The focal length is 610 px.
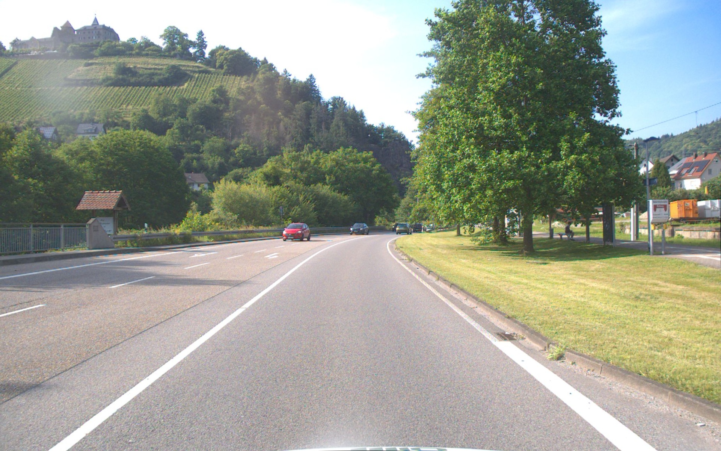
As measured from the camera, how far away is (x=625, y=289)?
13440 millimetres

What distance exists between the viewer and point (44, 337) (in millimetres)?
8014

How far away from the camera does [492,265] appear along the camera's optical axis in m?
22.2

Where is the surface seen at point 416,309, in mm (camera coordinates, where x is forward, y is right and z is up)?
(10949, 907, -1499)

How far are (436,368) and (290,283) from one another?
9.53 meters

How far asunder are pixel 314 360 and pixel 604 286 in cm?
949

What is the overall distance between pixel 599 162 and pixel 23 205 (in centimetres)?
4080

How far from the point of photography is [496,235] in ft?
130

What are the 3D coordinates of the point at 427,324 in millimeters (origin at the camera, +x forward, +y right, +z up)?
(9441, 957, -1521)

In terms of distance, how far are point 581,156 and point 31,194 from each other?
165 ft

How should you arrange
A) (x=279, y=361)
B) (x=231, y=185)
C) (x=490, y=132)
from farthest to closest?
(x=231, y=185)
(x=490, y=132)
(x=279, y=361)

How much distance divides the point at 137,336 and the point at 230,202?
2251 inches

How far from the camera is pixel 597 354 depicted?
668 centimetres

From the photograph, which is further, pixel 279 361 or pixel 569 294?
pixel 569 294

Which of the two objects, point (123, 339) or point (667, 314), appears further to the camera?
point (667, 314)

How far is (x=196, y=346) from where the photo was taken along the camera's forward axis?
7.65 metres

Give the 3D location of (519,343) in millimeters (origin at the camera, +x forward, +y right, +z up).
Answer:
(8004, 2019, -1527)

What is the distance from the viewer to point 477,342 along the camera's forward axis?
8.03m

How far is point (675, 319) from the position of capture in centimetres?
936

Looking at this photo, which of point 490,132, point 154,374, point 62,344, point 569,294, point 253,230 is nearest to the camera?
point 154,374

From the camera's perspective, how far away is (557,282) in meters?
14.9

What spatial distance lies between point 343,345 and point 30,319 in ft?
17.3

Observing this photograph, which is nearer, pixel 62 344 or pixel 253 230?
pixel 62 344
